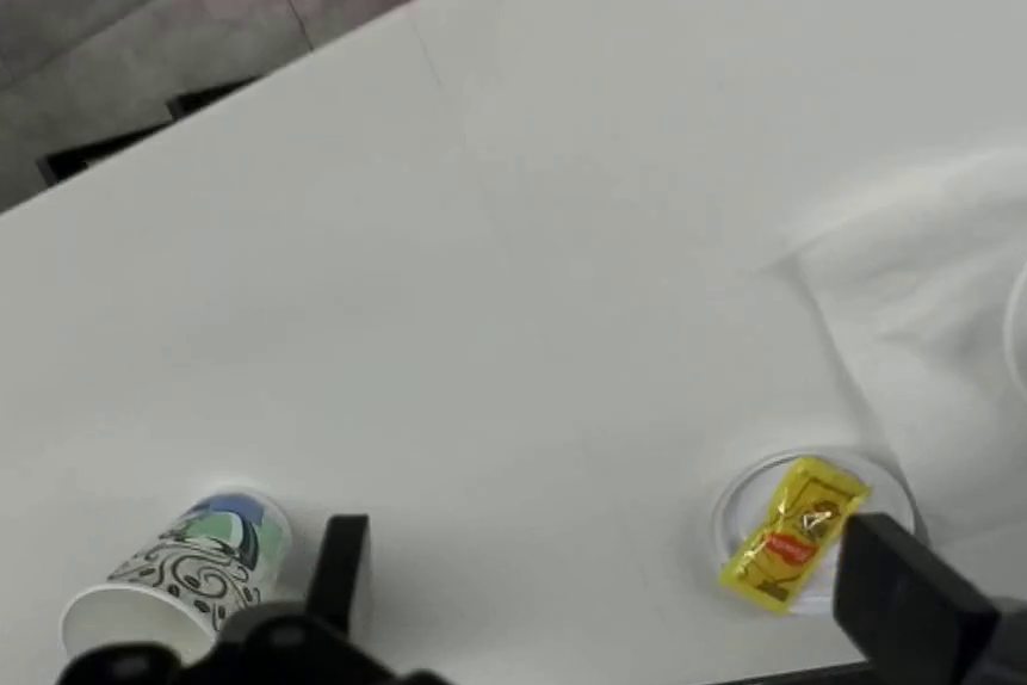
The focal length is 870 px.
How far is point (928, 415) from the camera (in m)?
0.394
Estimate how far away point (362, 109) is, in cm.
38.5
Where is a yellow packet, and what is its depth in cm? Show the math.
Position in the image: (817, 497)
Edges: (748, 598), (838, 468)
Apparent span = sqrt((838 - 748)**2 + (598 - 468)**2) = 158 px
Physical span ~ 7.7 cm
Distance from the camera = focal length * physical span / apparent span = 870 * 7.7 / 158 = 42.4 cm
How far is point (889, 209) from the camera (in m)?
0.358
